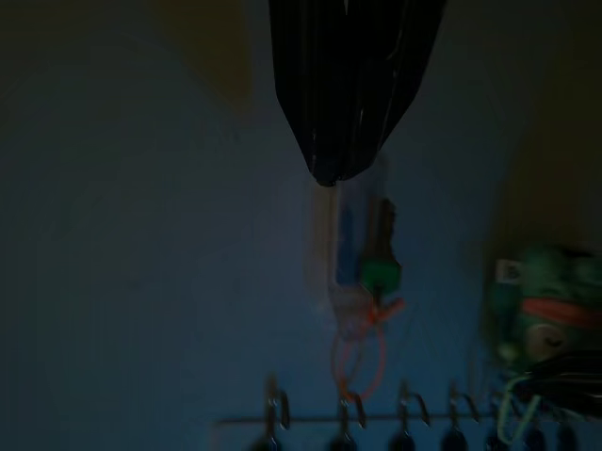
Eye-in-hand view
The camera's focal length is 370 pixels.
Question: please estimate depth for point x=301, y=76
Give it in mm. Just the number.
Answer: 71

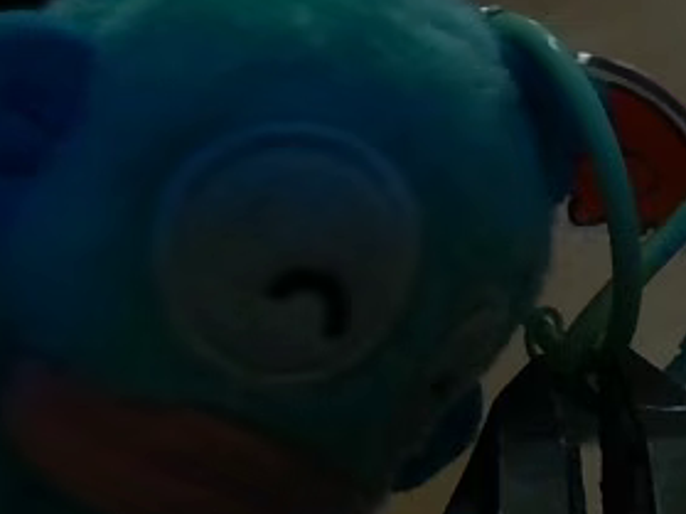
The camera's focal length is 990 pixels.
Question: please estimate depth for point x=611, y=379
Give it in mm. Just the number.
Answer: 100

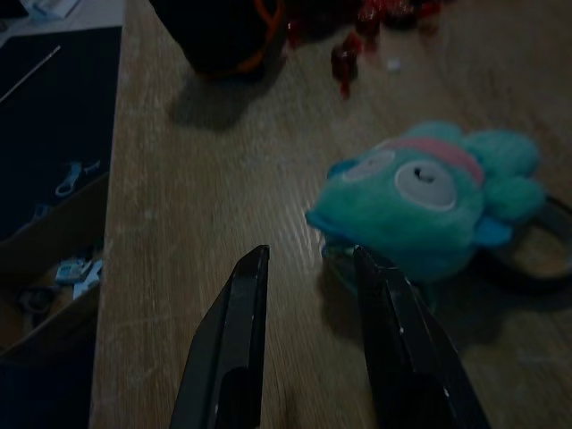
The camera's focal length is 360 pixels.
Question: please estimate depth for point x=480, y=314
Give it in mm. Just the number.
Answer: 149

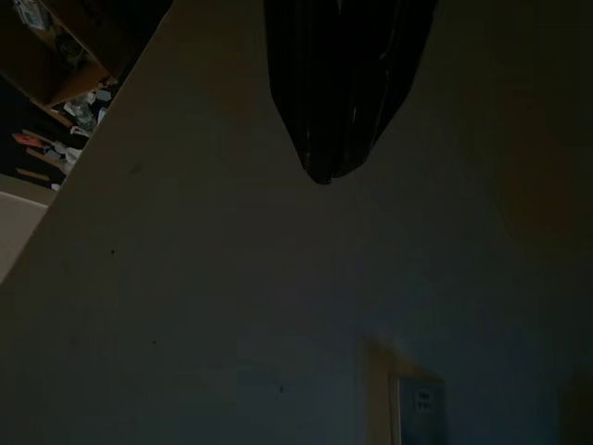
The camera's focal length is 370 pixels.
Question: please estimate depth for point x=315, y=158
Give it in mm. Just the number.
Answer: 88

